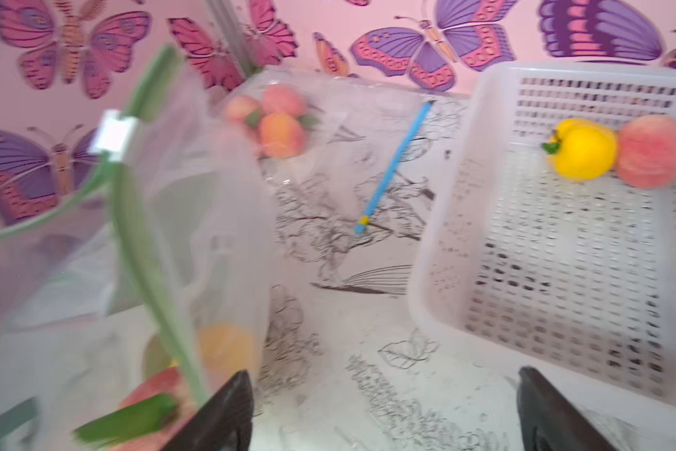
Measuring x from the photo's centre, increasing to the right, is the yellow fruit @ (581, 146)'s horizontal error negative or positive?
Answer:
positive
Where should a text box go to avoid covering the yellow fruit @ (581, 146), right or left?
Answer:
left
